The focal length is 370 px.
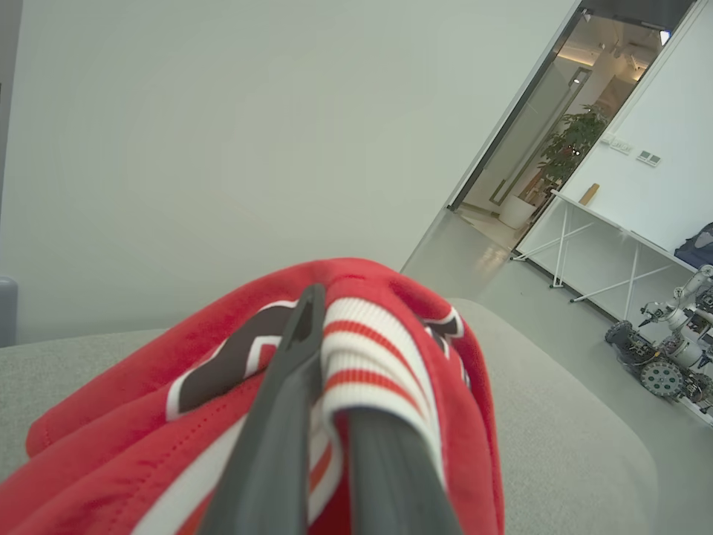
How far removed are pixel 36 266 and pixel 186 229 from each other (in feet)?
0.742

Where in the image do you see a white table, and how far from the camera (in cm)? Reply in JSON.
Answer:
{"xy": [624, 231], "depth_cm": 339.9}

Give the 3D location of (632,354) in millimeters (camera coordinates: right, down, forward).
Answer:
(1915, 603, 2715)

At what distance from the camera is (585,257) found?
11.929ft

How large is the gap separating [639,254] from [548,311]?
3.546 feet

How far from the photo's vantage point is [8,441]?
209 millimetres

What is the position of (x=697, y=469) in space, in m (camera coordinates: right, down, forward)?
(1.679, 0.999, 1.897)

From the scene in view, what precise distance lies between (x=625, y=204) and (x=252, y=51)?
12.589 feet

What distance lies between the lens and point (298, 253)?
0.830 m

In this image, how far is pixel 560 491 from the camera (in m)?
0.461

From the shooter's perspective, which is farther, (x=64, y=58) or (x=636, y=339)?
(x=636, y=339)

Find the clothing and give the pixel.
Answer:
(154, 372)

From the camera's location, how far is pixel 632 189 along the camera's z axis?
11.066ft

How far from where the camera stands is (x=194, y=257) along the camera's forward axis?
65.7 cm

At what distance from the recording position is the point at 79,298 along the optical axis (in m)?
0.561

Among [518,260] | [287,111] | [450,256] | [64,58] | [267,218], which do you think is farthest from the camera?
[518,260]

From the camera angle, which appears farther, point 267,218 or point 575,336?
point 575,336

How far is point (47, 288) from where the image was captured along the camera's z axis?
1.693ft

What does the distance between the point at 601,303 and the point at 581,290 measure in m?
0.190
